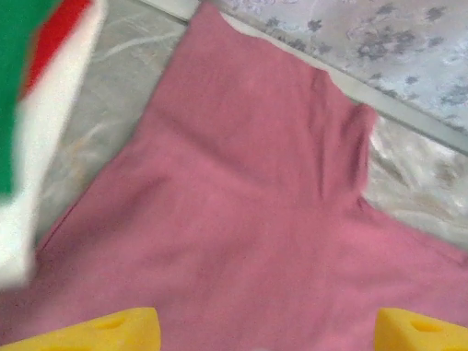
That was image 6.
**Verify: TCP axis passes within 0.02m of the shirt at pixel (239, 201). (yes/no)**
no

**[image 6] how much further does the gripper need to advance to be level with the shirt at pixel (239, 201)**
0.150m

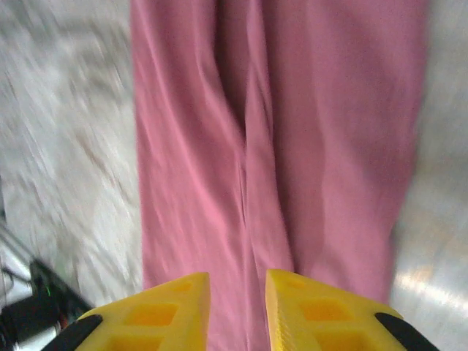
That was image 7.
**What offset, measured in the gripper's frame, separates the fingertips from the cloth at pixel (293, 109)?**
right: 0.031m, up: 0.038m, forward: 0.087m

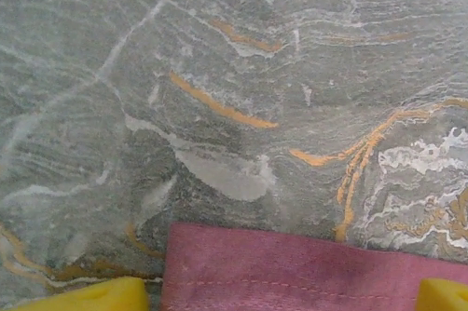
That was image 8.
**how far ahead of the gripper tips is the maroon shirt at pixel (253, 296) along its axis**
0.007m

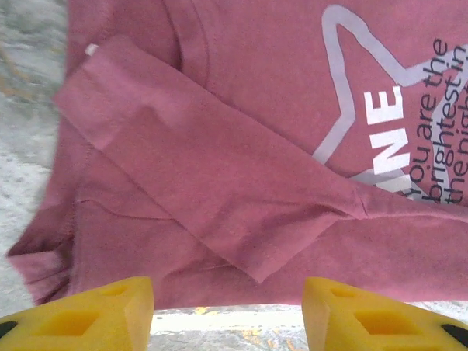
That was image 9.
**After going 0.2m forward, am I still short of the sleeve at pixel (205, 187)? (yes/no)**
no

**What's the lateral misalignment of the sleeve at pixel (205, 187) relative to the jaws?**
left: 0.014m

